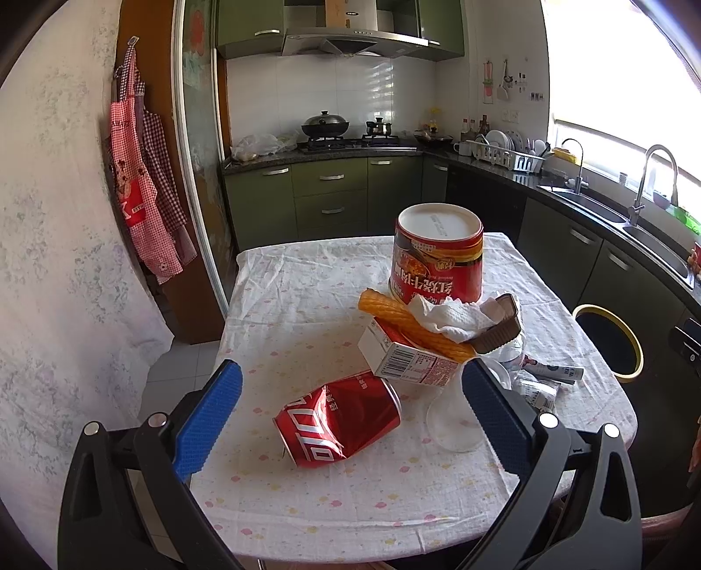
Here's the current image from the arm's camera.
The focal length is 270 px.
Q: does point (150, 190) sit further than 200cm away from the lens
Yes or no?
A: No.
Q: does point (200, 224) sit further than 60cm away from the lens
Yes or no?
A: Yes.
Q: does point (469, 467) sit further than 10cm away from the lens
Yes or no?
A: Yes.
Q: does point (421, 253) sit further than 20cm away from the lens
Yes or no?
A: Yes.
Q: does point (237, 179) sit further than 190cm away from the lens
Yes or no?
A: No.
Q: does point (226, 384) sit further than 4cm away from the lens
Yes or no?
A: Yes.
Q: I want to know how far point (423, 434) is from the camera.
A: Approximately 24.5cm.
